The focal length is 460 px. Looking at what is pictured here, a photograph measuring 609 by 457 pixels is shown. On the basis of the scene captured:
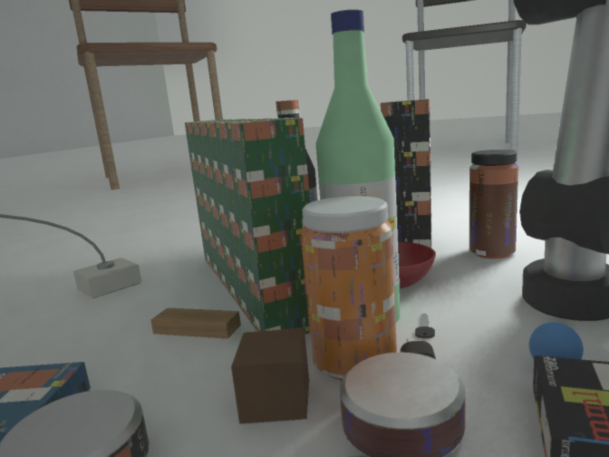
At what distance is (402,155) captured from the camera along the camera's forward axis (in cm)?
59.1

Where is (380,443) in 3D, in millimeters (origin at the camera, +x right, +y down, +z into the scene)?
(47, 133, 283)

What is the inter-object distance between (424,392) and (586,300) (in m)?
0.233

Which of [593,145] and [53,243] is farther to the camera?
[53,243]

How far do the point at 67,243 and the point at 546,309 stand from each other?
84.6cm

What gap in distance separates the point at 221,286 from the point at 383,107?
31.4cm

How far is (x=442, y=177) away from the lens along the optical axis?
1296 mm

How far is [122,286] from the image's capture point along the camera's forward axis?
644mm

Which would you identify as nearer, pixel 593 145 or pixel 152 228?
pixel 593 145

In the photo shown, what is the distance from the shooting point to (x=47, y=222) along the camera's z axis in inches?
24.61

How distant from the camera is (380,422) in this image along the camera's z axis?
0.280m

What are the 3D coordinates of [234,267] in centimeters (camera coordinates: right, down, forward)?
(-8.0, 4.5, 53.5)

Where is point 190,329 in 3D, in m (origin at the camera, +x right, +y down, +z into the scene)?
(-0.117, 0.104, 0.486)

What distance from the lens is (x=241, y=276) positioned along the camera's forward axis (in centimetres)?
50.6

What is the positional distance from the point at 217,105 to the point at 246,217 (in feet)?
4.360

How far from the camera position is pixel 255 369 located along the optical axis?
12.99 inches

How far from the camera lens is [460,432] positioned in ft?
0.959

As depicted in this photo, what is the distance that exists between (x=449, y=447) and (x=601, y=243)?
0.252 metres

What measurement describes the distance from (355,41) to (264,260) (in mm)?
216

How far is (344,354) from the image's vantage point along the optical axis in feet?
1.209
